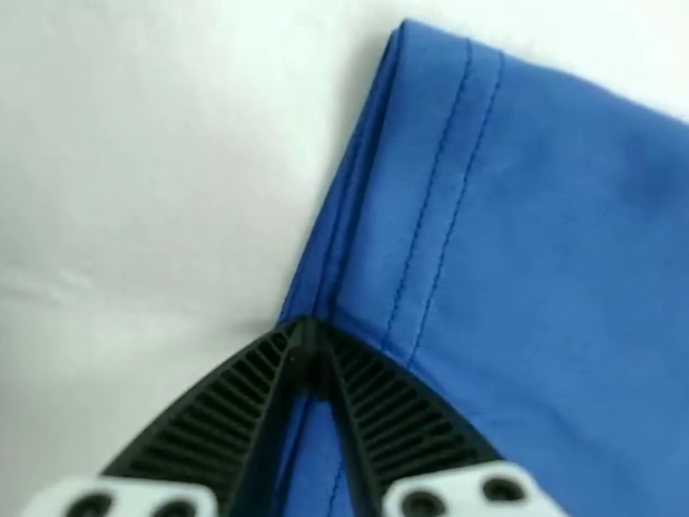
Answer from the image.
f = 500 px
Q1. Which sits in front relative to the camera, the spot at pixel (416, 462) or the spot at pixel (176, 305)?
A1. spot at pixel (416, 462)

